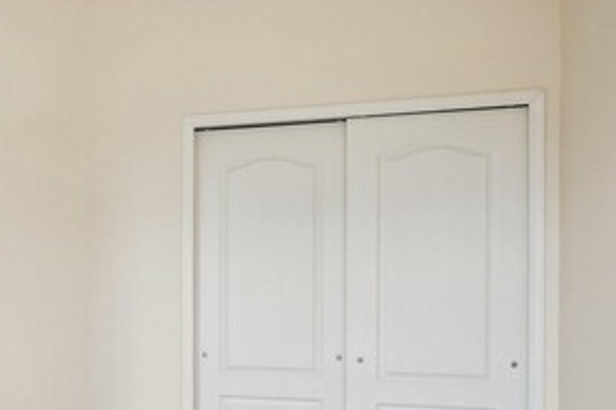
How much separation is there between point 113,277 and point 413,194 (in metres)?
1.48

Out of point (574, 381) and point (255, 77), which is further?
point (255, 77)

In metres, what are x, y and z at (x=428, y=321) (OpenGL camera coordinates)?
(0.52, -0.53, -3.03)

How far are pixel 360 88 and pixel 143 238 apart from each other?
124 centimetres

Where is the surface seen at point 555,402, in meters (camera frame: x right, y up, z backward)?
(1.01, -0.84, -2.91)

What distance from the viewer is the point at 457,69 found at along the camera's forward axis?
10.4 feet

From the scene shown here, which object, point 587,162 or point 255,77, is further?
point 255,77

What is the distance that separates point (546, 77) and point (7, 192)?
2.43m

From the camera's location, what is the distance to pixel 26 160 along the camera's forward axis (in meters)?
2.98

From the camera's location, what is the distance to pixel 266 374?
3095 millimetres

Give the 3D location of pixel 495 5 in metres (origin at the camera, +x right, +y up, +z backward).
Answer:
(0.77, 0.84, -3.18)

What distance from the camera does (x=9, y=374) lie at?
277 centimetres

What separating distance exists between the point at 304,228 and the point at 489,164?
2.76 ft

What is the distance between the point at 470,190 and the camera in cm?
312

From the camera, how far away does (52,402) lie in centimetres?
291

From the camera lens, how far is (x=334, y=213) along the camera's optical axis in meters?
3.18

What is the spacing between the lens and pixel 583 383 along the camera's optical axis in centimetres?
265

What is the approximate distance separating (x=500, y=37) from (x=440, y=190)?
0.69m

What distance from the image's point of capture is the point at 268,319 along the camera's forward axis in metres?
3.13

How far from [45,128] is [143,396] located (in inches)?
55.4
